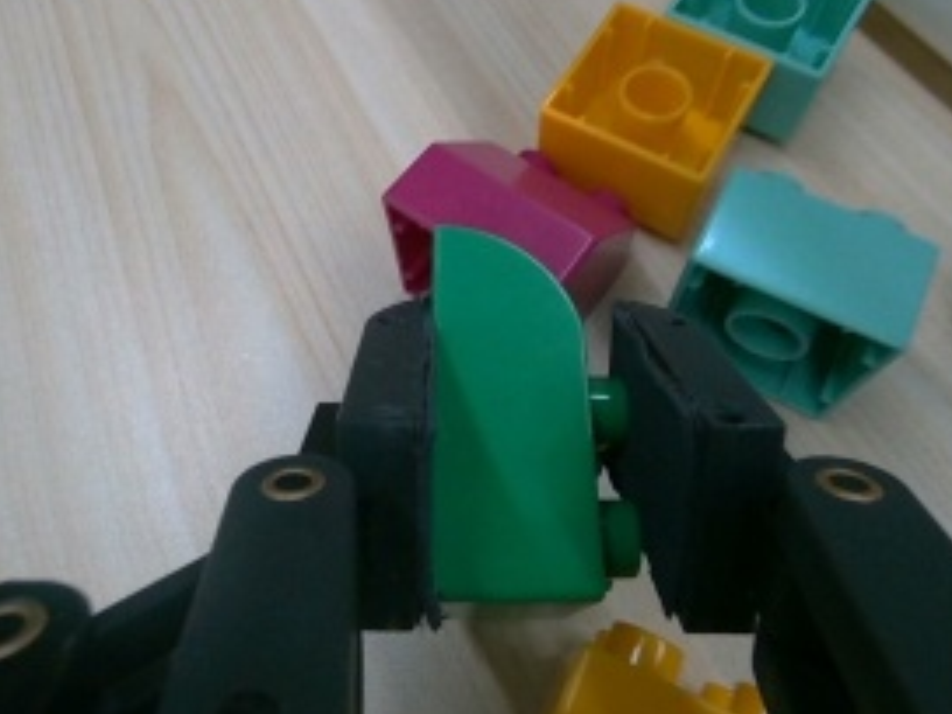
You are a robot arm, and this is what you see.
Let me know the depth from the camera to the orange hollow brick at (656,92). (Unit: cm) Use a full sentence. From the viewpoint of this photo, the orange hollow brick at (656,92) is 14.1 cm away.
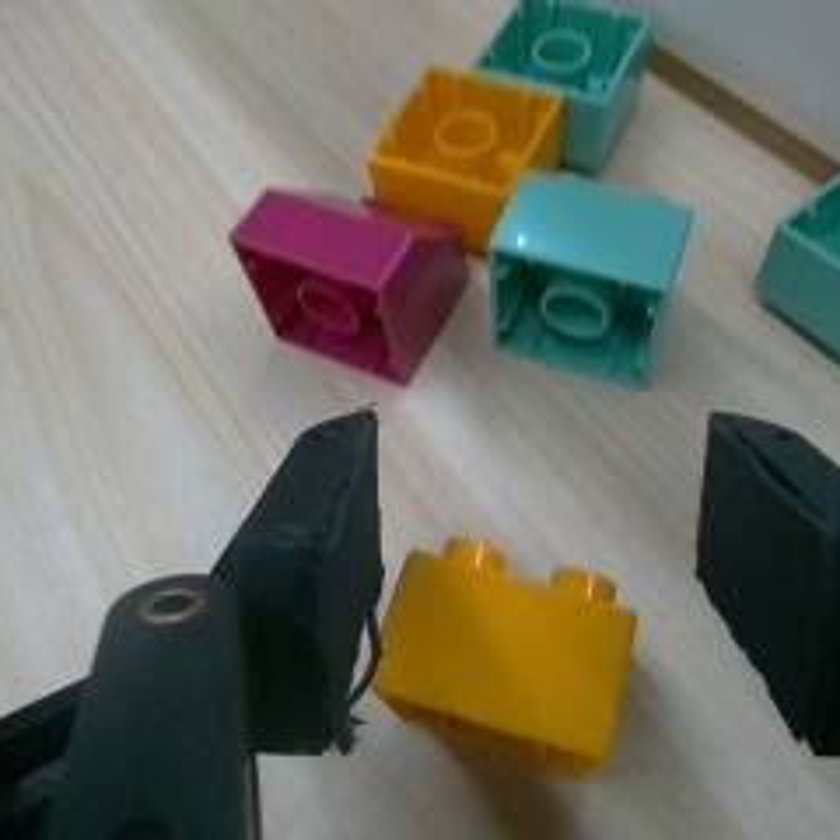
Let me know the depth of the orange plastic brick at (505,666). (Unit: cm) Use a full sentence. From the viewpoint of this photo, the orange plastic brick at (505,666) is 9.4 cm away.
